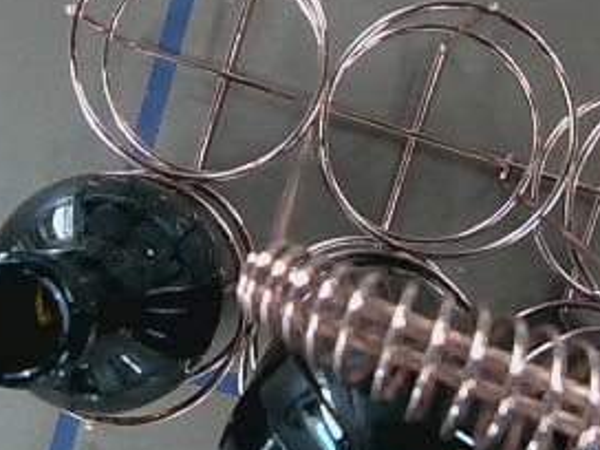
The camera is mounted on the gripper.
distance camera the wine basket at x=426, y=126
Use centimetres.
45.0cm
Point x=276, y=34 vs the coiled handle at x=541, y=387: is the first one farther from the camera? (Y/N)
Y
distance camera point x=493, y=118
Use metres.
0.448m
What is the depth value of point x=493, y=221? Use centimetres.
39.9cm
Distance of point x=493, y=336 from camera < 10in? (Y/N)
Y
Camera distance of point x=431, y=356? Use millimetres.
134mm
